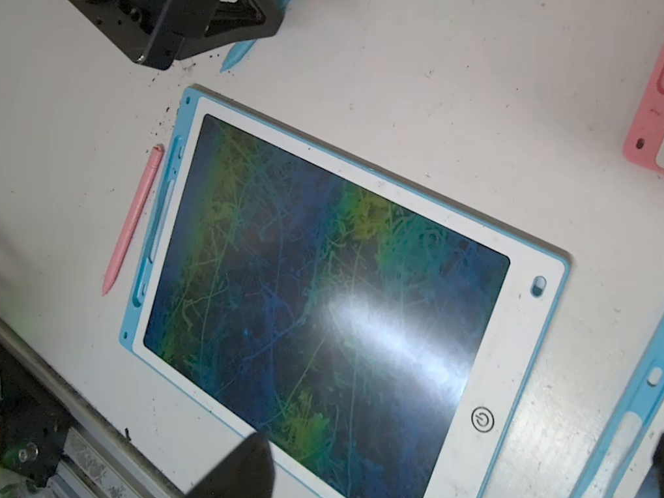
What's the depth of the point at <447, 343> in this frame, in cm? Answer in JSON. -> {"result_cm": 24}
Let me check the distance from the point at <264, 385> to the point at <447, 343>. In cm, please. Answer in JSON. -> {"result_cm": 13}
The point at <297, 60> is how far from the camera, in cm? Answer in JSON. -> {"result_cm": 29}
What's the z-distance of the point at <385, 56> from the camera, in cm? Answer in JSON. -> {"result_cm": 25}
